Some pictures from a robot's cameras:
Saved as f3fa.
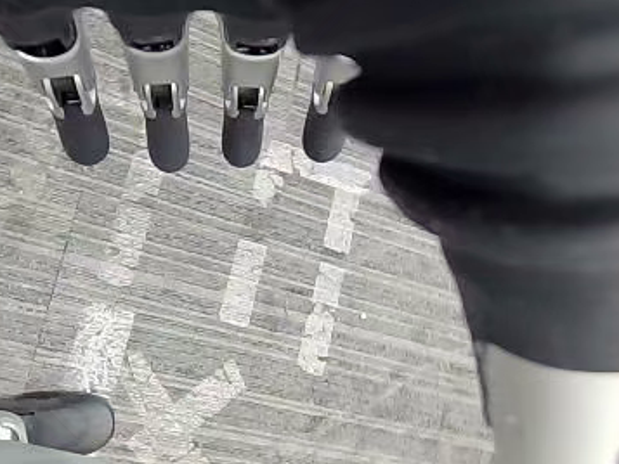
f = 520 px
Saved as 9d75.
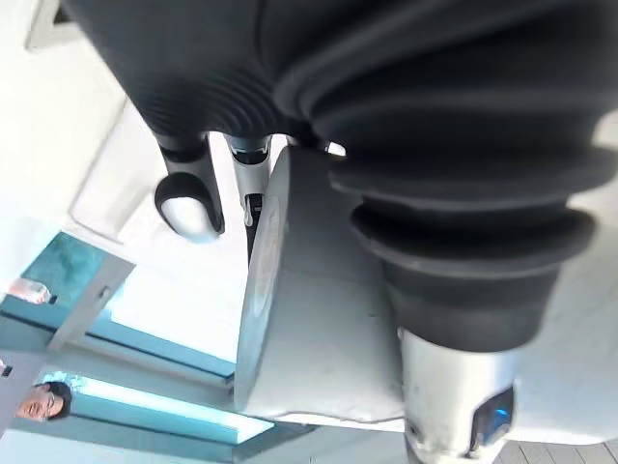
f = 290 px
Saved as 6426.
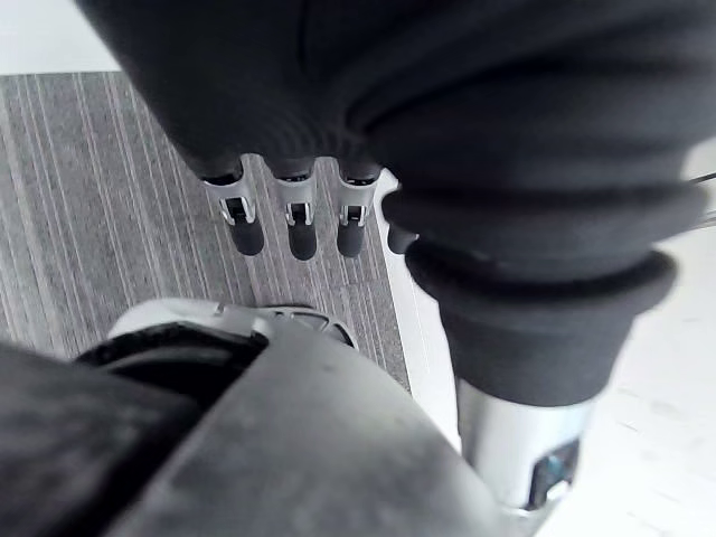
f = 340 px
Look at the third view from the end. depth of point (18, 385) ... 50.9 cm
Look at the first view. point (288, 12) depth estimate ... 6.5 cm
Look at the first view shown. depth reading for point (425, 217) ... 7.3 cm
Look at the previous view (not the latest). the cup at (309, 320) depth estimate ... 7.5 cm
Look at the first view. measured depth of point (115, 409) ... 54.2 cm
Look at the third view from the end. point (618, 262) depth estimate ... 6.0 cm
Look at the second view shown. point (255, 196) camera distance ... 15.1 cm
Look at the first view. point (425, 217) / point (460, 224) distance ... 0.7 cm
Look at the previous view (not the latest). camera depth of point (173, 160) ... 10.9 cm
